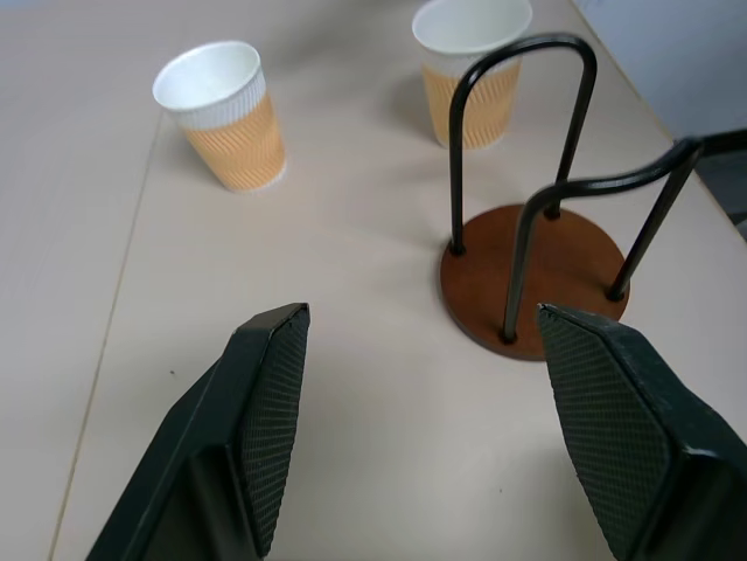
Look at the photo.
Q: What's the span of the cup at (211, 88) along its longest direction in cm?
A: Somewhere around 10.4 centimeters.
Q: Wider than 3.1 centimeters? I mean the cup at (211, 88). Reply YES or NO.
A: YES
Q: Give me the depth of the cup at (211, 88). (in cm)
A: Around 33.8 centimeters.
